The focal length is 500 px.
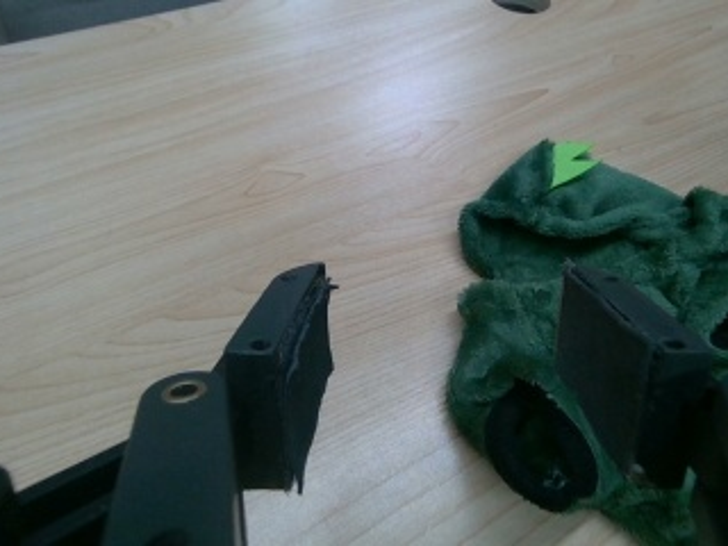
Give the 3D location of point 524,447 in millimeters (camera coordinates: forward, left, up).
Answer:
(154, -51, -55)

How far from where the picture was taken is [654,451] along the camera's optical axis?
0.07m

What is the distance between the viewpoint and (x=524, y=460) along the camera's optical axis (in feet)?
0.49

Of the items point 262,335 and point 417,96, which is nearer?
point 262,335

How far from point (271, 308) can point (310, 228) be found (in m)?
0.16

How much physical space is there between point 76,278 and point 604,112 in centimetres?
30.3

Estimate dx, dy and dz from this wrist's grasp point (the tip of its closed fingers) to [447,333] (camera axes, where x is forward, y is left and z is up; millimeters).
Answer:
(97, -19, -18)

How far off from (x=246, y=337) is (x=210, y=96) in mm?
259

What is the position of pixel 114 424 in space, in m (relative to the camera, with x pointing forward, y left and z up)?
(0.187, 0.091, -0.056)

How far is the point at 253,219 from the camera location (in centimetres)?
24.3

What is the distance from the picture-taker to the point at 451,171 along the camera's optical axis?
26.5 cm

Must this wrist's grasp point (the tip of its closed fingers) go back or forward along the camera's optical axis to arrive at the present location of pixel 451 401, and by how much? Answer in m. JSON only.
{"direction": "forward", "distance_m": 0.072}

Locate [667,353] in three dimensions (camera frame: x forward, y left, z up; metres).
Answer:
(0.068, -0.043, -0.012)

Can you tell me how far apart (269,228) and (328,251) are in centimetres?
3.2

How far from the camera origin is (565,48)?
0.34m

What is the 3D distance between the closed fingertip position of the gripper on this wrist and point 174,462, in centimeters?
7.0

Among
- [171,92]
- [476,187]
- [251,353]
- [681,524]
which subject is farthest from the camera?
[171,92]

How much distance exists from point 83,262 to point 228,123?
0.11m

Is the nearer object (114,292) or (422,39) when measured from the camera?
(114,292)

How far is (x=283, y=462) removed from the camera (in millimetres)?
73

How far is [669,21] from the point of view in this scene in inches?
14.32

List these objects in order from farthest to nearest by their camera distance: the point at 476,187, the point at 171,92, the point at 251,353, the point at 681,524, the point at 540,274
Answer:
the point at 171,92, the point at 476,187, the point at 540,274, the point at 681,524, the point at 251,353

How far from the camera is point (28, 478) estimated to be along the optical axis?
176 mm

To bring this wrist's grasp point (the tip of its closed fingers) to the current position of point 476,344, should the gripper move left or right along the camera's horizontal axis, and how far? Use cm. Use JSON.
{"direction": "right", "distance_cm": 2.7}

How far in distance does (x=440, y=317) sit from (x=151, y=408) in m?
0.16

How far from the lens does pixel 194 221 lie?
0.792ft

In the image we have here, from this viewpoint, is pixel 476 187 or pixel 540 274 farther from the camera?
pixel 476 187
